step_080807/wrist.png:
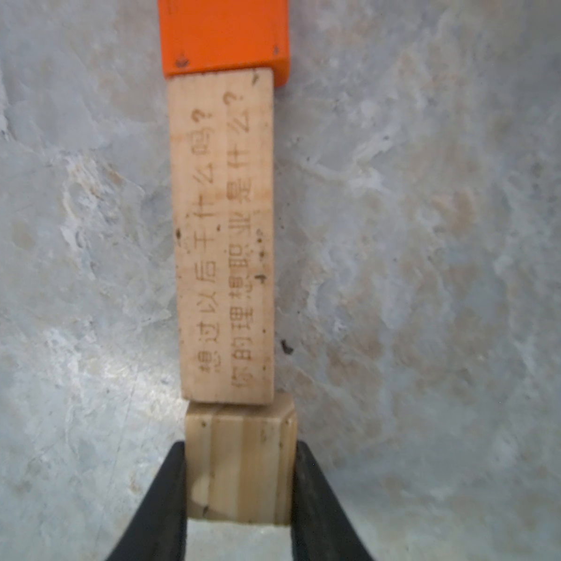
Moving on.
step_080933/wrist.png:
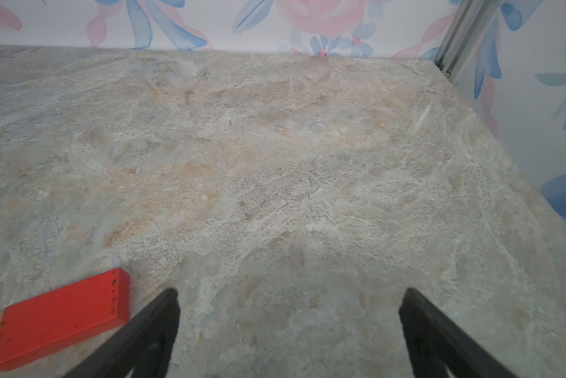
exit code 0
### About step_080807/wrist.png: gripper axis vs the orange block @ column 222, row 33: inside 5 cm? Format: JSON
{"answer": false}

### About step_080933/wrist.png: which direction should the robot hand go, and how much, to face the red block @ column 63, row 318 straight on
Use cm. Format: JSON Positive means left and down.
{"left_cm": 14, "down_cm": 5}

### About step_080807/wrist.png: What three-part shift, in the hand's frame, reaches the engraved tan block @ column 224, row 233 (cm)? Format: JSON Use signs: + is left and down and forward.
{"left_cm": 1, "down_cm": -6, "forward_cm": 1}

